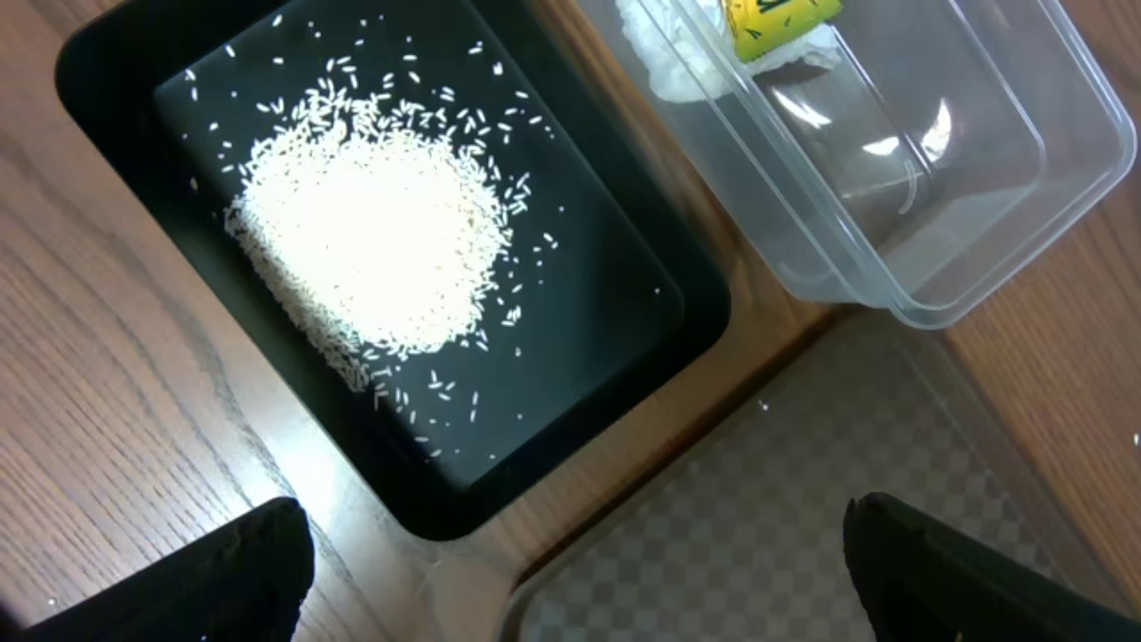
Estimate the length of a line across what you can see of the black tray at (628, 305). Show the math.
True span ≈ 20.4 cm
Edges: (236, 316), (559, 56)
Span in the image = √((559 - 236)² + (316 - 56)²) = 415 px
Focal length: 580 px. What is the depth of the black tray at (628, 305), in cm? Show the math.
Depth = focal length · true span / span in the image = 580 · 20.4 / 415 = 28.5 cm
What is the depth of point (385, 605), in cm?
29.4
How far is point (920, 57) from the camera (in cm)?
29.3
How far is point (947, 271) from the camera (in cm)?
24.6
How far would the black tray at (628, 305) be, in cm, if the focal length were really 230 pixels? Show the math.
Depth = focal length · true span / span in the image = 230 · 20.4 / 415 = 11.3 cm
